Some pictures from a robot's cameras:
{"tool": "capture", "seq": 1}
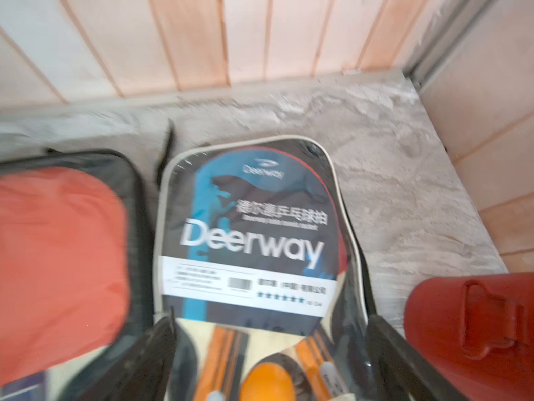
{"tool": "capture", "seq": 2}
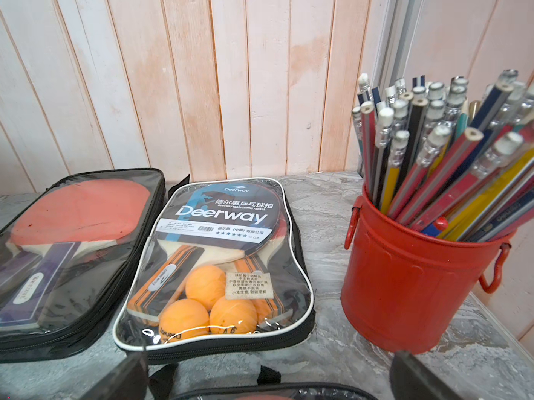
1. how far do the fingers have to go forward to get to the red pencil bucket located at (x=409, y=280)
approximately 7.6 cm
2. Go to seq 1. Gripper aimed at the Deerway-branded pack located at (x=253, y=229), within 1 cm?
no
